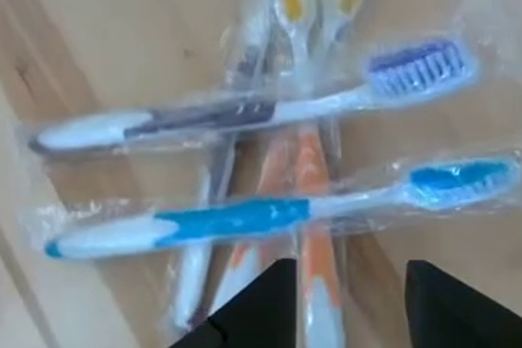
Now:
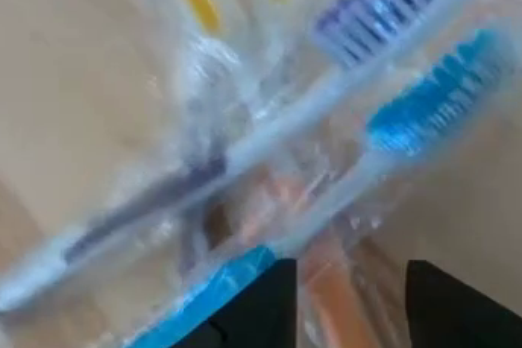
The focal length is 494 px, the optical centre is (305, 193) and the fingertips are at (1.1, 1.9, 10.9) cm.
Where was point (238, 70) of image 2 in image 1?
[298, 47]
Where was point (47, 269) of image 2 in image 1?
[107, 136]
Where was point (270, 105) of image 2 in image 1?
[315, 85]
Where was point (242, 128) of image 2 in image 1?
[289, 92]
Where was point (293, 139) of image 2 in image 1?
[324, 118]
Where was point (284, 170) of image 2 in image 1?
[308, 134]
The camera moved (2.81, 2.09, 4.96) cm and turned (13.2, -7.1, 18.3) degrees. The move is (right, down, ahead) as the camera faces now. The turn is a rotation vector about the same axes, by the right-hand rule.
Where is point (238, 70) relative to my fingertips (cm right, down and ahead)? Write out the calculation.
Same point in image 1: (298, 47)
Lens distortion: small
With the camera's turn undone = (298, 47) rotated by (-13.2, 7.1, -18.3) degrees = (332, 163)
Shift in x = 332 - 238 = 94 px
Pixels from centre = 332 - 305 = 27 px
Depth = (focal length * move right - pixels from centre * move ahead) / shift = (494 * 2.81 - 27 * 4.96) / 94 = (1388.14 - 133.92) / 94 = 1254.22 / 94 = 13.3 cm
Right of the camera = (x - centre x) * depth / focal length = (238 - 305) * 13.3 / 494 = -1.8 cm
Down from the camera = (y - centre y) * depth / focal length = (70 - 193) * 13.3 / 494 = -3.3 cm
From the fingertips = (right, down, depth) - fingertips = (-1.8, -3.3, 13.3) - (1.1, 1.9, 10.9) = (-2.9, -5.2, 2.4) cm
Is that point where the fingertips would close? no
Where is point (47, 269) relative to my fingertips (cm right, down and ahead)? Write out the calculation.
Same point in image 1: (107, 136)
Lens distortion: small
With the camera's turn undone = (107, 136) rotated by (-13.2, 7.1, -18.3) degrees = (182, 302)
Shift in x = 182 - 47 = 135 px
Pixels from centre = 182 - 305 = -123 px
Depth = (focal length * move right - pixels from centre * move ahead) / shift = (494 * 2.81 - (-123) * 4.96) / 135 = (1388.14 - (-610.08)) / 135 = 1998.22 / 135 = 14.8 cm
Right of the camera = (x - centre x) * depth / focal length = (47 - 305) * 14.8 / 494 = -7.7 cm
Down from the camera = (y - centre y) * depth / focal length = (269 - 193) * 14.8 / 494 = 2.3 cm
From the fingertips = (right, down, depth) - fingertips = (-7.7, 2.3, 14.8) - (1.1, 1.9, 10.9) = (-8.8, 0.4, 3.9) cm
Is that point where the fingertips would close? no
